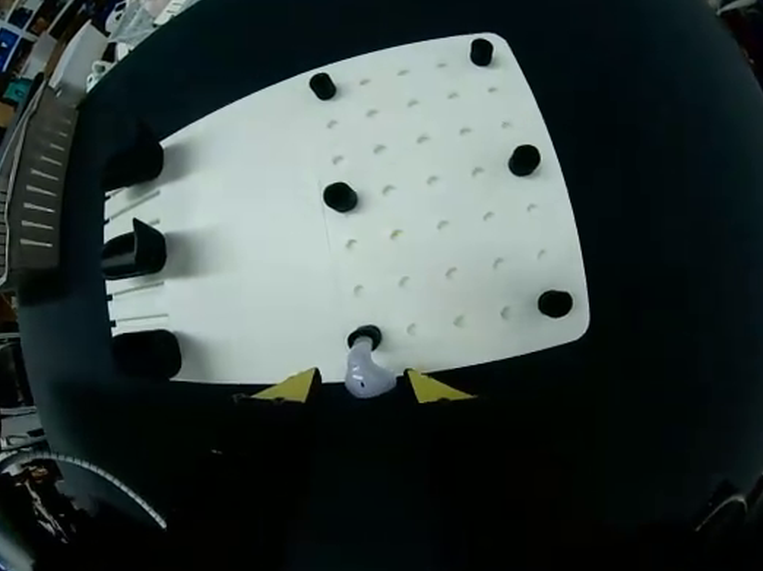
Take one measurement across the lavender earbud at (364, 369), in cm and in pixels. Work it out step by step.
Real span: about 1.3 cm
Edge pixels: (344, 383), (376, 362)
Span in pixels = sqrt((376 - 344)^2 + (383 - 362)^2) = 38 px
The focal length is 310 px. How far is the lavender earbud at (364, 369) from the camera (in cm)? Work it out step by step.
Depth = focal length * real span / span in pixels = 310 * 1.3 / 38 = 10.6 cm
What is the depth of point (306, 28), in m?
0.157
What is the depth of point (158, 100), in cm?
18.7
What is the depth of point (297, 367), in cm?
13.6
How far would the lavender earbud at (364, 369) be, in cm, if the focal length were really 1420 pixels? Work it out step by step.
Depth = focal length * real span / span in pixels = 1420 * 1.3 / 38 = 48.6 cm
